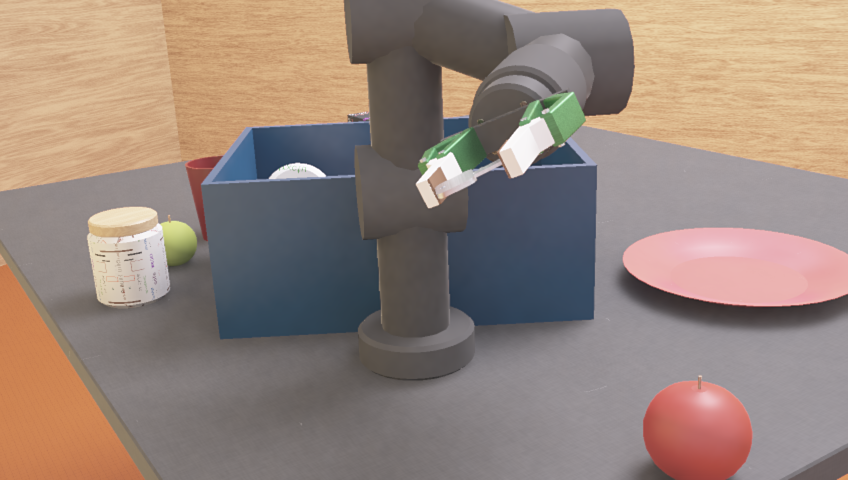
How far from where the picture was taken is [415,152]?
79.0cm

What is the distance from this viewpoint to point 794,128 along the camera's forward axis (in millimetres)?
3066

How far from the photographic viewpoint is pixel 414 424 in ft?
2.500

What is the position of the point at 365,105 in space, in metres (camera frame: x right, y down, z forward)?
(-0.255, -0.586, 3.880)

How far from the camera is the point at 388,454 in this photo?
2.358 feet

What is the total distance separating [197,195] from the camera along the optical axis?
124.4 cm

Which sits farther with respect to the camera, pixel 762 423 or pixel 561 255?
pixel 561 255

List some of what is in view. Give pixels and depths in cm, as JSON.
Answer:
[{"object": "jar", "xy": [128, 257], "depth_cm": 101.8}, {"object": "key", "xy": [463, 180], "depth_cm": 52.8}]

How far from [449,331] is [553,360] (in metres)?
0.106

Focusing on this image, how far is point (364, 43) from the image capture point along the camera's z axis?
2.459 ft

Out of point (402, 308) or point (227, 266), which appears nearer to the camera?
point (402, 308)

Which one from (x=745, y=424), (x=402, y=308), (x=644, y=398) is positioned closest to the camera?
(x=745, y=424)

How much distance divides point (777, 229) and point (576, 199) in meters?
0.448

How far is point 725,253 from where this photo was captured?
44.04 inches

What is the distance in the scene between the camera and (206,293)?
3.532 ft

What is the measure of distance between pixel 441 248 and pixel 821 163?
2614mm

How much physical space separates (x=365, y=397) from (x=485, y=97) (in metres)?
0.330

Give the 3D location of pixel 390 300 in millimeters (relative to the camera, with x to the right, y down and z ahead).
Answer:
(-32, 57, 843)
